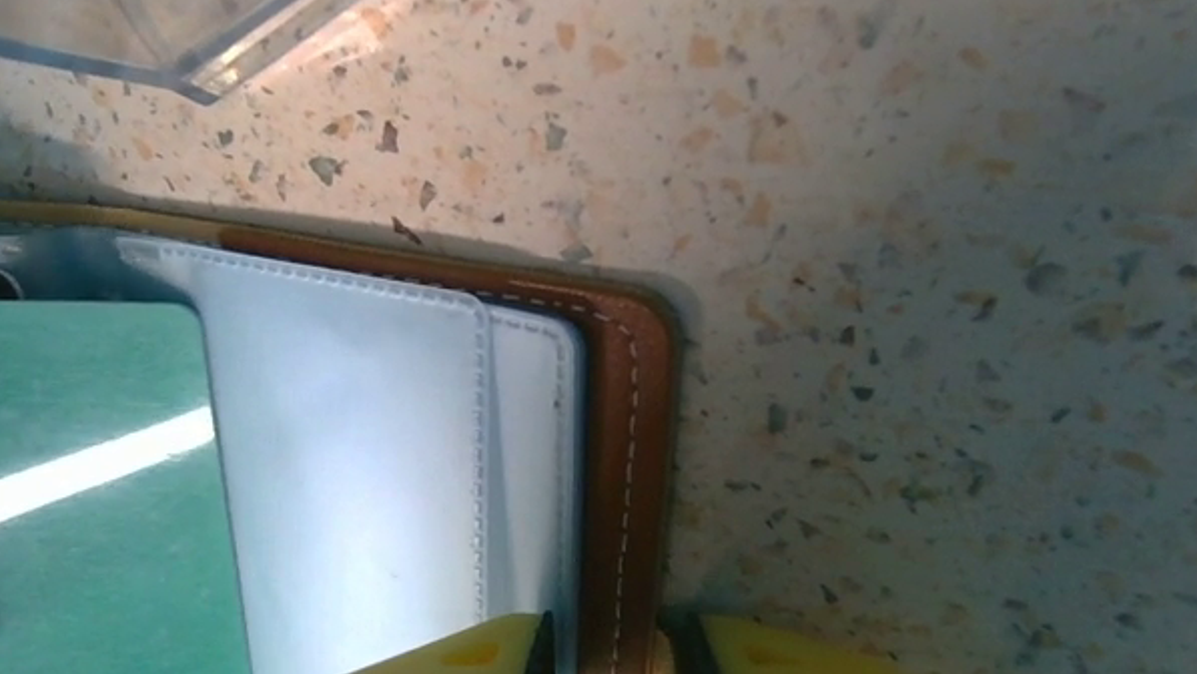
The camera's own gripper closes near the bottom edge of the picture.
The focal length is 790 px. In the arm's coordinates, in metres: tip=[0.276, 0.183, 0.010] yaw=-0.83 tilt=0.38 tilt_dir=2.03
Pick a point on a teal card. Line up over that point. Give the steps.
Teal card: pixel (113, 658)
Going straight down, the gripper lands at: (620, 652)
Offset right in the picture ≈ -0.073 m
Offset up in the picture ≈ -0.013 m
Picture right, in the arm's axes = (cos(yaw), sin(yaw)) = (cos(-0.83), sin(-0.83)) = (0.675, -0.738)
Picture up, in the arm's axes = (-sin(yaw), cos(yaw)) = (0.738, 0.675)
Move = offset right · picture right + offset up · picture up = -0.073 · (0.675, -0.738) + (-0.013) · (0.738, 0.675) = (-0.059, 0.045) m
Goal = tip + move = (0.276, 0.183) + (-0.059, 0.045) = (0.217, 0.228) m
Length of the move = √((-0.059)² + 0.045²) = 0.074 m
Lined up before the move (within 0.02 m)? 0.074 ≥ 0.02, so no
